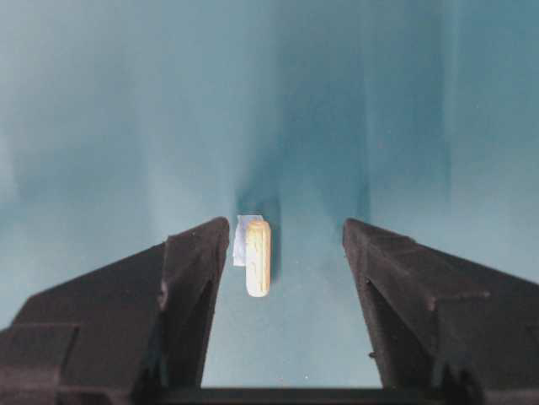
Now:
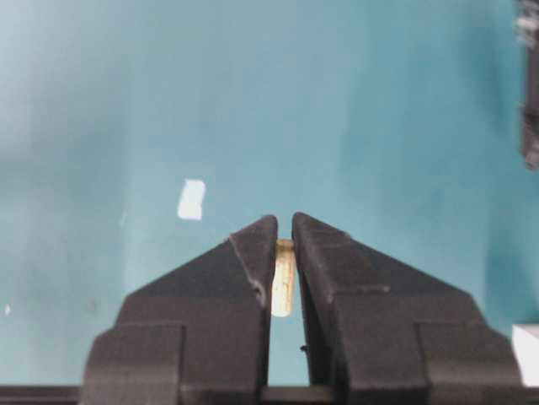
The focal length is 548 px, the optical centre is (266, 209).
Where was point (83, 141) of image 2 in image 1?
[62, 171]
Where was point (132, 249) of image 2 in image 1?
hidden
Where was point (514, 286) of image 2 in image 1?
out of view
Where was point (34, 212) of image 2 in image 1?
[18, 279]
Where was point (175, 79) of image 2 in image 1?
[181, 54]
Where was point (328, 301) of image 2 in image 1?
on the gripper
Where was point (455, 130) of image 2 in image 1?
out of view
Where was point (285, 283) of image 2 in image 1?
moved
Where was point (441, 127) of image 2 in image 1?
out of view
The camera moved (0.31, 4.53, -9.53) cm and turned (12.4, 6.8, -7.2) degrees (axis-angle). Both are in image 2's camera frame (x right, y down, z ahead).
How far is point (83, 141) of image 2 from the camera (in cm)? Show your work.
In image 1: (62, 171)
Lens distortion: small
Without the rotation = (62, 171) rotated by (-12.4, -6.8, 7.2) degrees = (-18, 260)
Parallax in y = 260 − 141 = 119 px
Pixels from centre = 260 − 209 = 51 px
Depth = (focal length × move down − pixels from centre × move ahead) ÷ parallax = (548 × 4.53 − 51 × (-9.53)) ÷ 119 = (2482.44 − (-486.03)) ÷ 119 = 2968.47 ÷ 119 = 24.9 cm
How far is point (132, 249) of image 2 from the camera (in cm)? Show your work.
In image 1: hidden, so can't triangulate
Depth ≈ 25.1 cm
